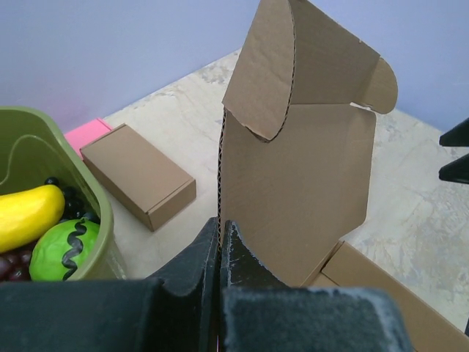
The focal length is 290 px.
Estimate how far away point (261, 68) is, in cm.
12.0
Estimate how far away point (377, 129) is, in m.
0.63
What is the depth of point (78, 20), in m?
0.46
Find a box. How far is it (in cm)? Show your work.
Location: (139, 175)
Edge pixels: (115, 197), (159, 151)
Span in the image = sqrt((159 - 115)^2 + (197 - 151)^2) = 64 px
True span: about 9.9 cm
Distance = focal length * true span / span in the image = 290 * 9.9 / 64 = 44.9 cm
